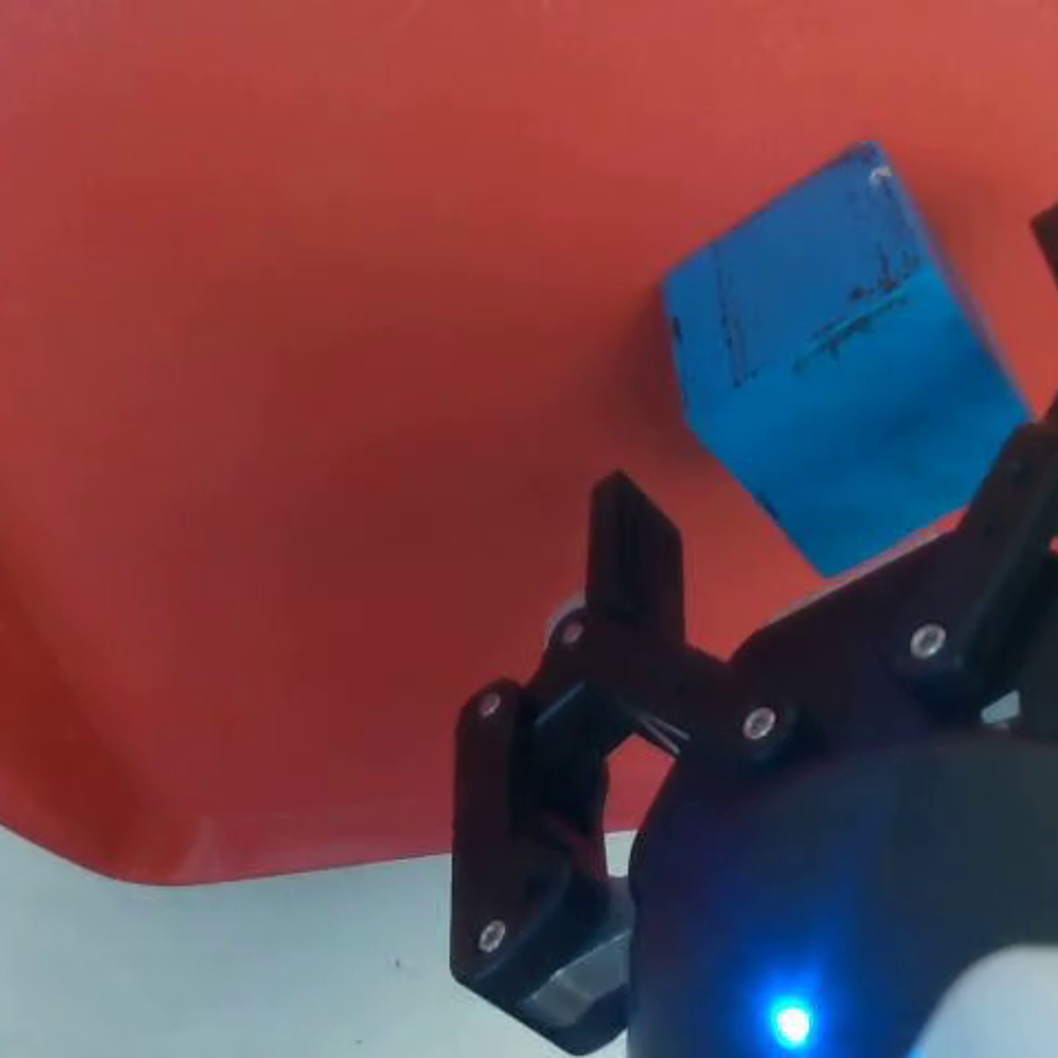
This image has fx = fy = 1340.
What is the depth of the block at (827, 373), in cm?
21.8
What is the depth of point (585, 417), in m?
0.285
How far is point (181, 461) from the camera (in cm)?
28.5
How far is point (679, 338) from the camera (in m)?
0.245
